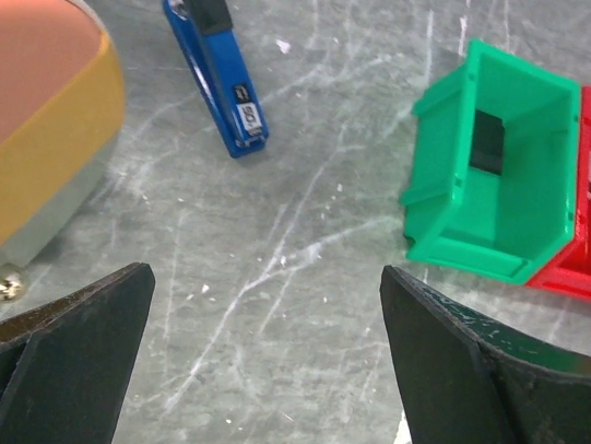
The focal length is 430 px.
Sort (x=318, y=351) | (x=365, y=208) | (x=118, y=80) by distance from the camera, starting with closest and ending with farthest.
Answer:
1. (x=118, y=80)
2. (x=318, y=351)
3. (x=365, y=208)

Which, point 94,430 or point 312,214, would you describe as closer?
point 94,430

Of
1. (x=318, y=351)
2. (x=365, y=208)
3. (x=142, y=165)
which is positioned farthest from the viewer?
(x=365, y=208)

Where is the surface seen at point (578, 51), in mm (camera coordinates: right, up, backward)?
(329, 197, -502)

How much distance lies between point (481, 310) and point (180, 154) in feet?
1.017

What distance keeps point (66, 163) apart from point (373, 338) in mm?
277

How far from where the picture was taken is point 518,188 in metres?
0.412

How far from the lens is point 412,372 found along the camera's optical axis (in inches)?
4.84

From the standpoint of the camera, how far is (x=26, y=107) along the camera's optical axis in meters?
0.145

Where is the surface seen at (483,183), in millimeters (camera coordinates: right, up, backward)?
(187, 39, -431)

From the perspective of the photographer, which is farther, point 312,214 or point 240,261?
point 312,214

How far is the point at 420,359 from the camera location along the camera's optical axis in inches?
4.62

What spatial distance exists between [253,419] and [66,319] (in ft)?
0.891

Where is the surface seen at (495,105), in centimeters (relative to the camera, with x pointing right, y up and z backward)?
(19.4, 11.3, -41.9)

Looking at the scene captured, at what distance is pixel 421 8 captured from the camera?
43.6cm

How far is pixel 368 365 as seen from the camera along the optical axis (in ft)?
1.203

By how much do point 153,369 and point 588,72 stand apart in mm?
561

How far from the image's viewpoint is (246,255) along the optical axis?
345 mm

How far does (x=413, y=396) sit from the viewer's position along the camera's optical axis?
0.122m

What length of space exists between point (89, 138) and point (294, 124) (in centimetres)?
20.1

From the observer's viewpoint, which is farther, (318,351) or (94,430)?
(318,351)

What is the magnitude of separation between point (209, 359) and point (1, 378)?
0.874ft

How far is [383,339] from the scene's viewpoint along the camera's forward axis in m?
0.374
